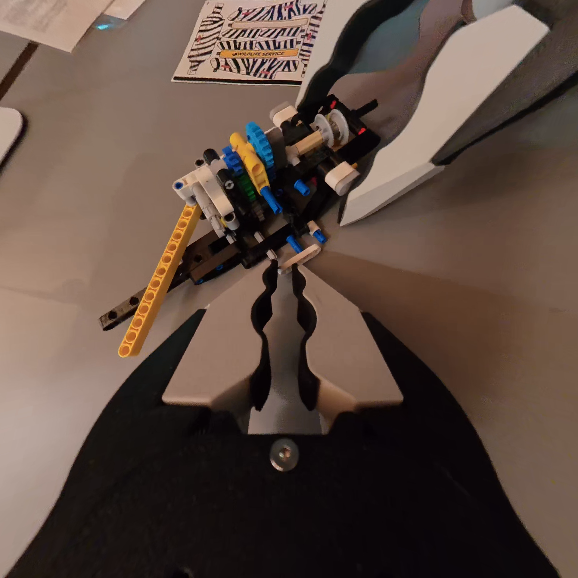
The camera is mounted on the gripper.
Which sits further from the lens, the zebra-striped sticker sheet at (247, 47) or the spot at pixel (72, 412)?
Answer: the zebra-striped sticker sheet at (247, 47)
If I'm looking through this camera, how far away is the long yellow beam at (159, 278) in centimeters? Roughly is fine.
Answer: 14 cm
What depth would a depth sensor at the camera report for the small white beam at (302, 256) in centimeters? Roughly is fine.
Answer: 15 cm
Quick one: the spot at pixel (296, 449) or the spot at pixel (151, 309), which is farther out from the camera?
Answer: the spot at pixel (151, 309)
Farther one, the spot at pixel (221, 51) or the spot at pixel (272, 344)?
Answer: the spot at pixel (221, 51)
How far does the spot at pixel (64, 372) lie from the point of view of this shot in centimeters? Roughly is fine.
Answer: 17 cm
